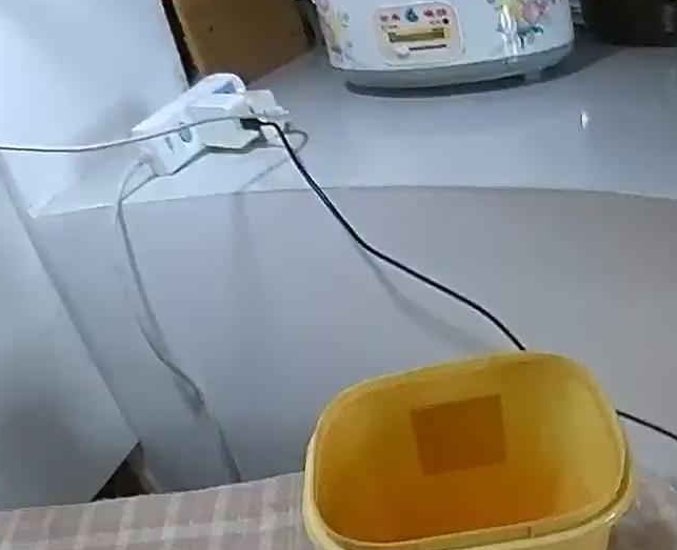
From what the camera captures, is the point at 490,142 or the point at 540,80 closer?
the point at 490,142

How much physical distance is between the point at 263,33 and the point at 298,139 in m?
0.424

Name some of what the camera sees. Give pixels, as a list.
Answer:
- yellow plastic square-mouthed container [471, 530]

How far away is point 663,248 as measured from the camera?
0.360 meters

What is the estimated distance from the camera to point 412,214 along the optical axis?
1.409ft

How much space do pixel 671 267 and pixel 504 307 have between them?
0.389 feet

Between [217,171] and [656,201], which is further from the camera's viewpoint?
[217,171]

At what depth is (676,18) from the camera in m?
0.675

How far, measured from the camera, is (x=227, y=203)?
0.496 m

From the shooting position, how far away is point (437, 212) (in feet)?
1.379

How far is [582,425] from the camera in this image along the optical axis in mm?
300

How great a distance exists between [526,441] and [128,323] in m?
0.433

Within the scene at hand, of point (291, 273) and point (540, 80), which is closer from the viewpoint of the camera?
point (291, 273)

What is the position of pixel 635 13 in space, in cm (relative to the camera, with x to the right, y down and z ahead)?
(34.9, -33.2, 68.0)

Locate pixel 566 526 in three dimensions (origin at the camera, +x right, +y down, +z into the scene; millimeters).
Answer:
(90, 94, 226)

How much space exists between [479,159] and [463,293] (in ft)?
0.311

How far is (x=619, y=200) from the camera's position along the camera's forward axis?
0.360m

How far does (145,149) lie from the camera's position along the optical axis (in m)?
0.561
